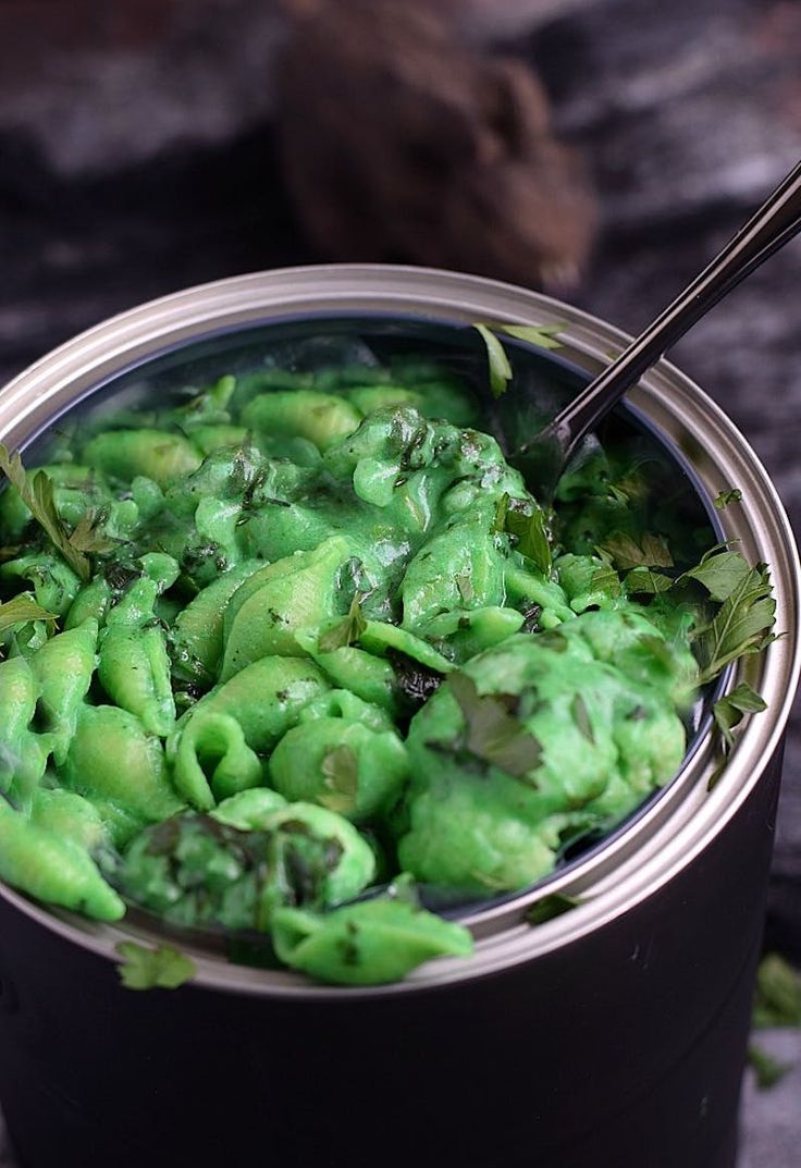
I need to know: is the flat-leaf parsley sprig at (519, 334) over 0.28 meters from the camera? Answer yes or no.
Yes

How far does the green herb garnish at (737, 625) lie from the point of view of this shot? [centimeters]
32 centimeters

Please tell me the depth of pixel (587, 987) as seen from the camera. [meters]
0.31 meters

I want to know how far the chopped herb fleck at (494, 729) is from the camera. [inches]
12 inches

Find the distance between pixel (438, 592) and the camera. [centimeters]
33 centimeters

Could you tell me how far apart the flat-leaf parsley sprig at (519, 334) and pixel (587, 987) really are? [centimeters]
11 centimeters

